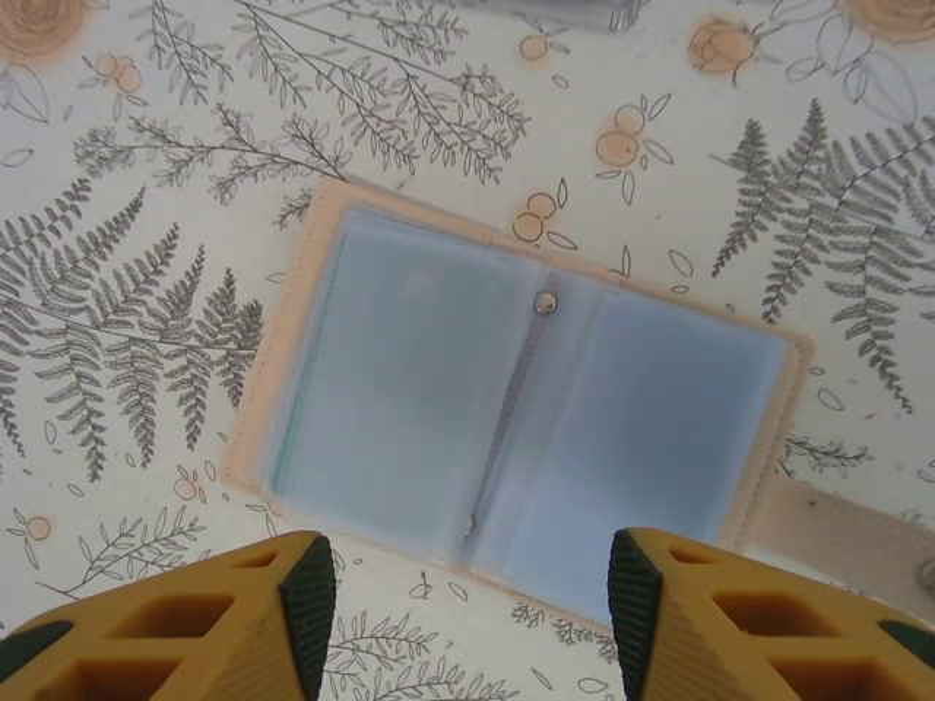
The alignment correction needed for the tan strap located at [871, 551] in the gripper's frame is 4.6 inches to the right and 2.2 inches down.
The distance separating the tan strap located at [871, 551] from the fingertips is 5.5 inches.
